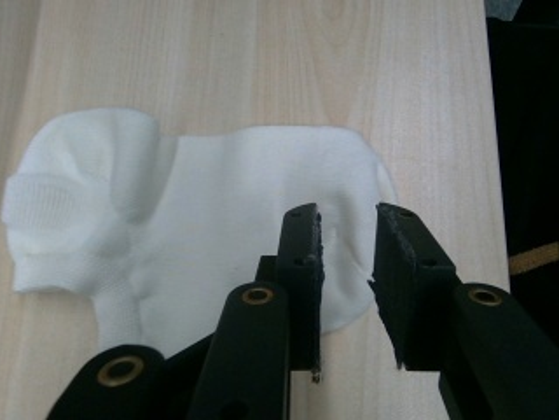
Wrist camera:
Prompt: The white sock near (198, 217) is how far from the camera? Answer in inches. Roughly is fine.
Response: From where the picture was taken, the white sock near (198, 217) is about 6 inches away.

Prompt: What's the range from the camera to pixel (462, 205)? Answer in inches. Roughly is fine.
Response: The depth of pixel (462, 205) is 6 inches.

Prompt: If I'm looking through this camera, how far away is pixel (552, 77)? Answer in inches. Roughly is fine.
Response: The depth of pixel (552, 77) is 10 inches.

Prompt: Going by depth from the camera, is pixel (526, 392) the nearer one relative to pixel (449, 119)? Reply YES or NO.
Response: YES

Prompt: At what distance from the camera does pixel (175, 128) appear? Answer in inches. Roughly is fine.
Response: The depth of pixel (175, 128) is 6 inches.

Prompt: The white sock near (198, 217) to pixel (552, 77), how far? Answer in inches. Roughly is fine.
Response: From the white sock near (198, 217) to pixel (552, 77) it is 10 inches.

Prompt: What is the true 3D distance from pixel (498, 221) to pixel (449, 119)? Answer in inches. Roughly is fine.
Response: The straight-line distance between pixel (498, 221) and pixel (449, 119) is 2 inches.

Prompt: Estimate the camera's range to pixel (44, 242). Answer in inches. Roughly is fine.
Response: From the lens, pixel (44, 242) is about 6 inches away.

